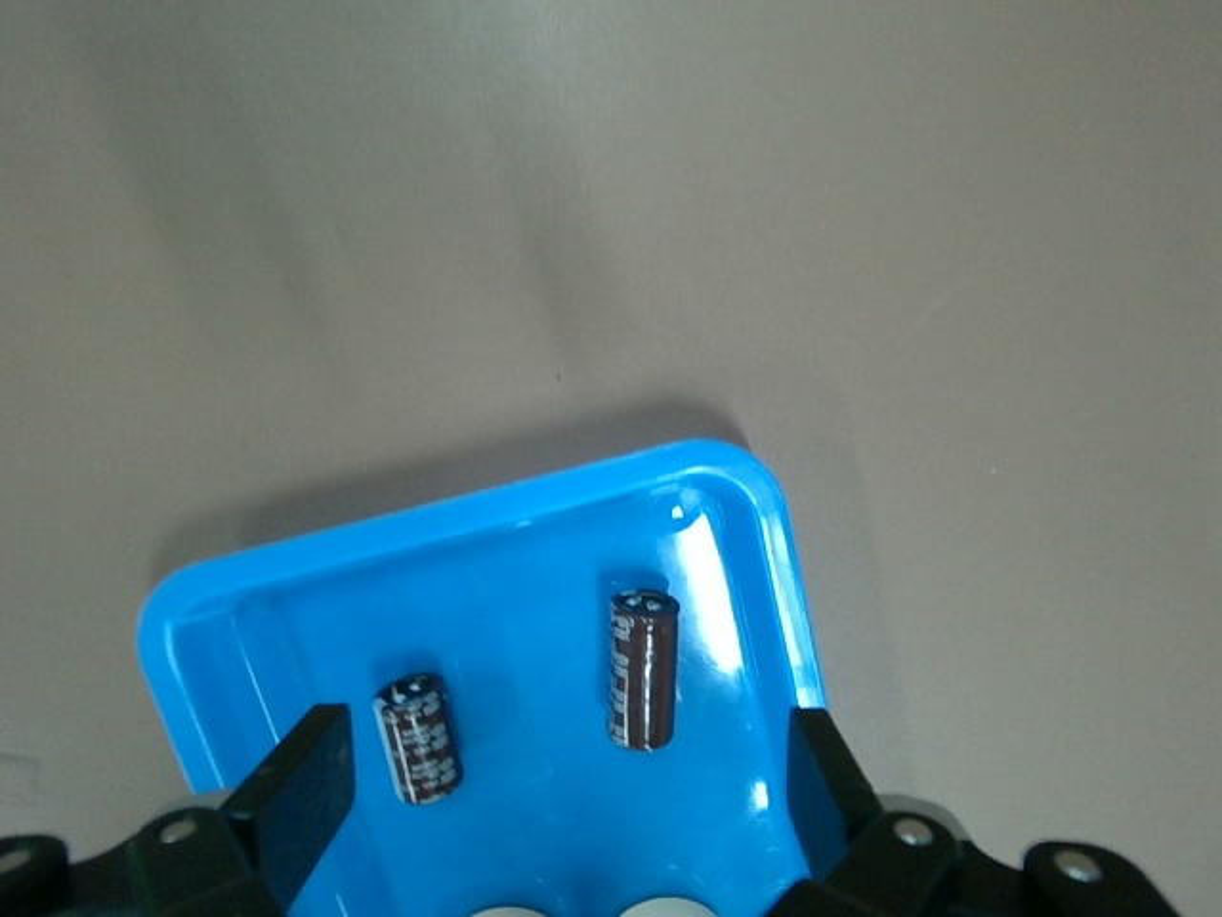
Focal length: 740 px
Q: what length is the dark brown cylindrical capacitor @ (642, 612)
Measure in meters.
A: approx. 0.067 m
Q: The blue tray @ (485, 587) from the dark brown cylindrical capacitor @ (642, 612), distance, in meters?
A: approx. 0.071 m
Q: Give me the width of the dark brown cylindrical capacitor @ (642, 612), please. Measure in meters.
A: approx. 0.026 m
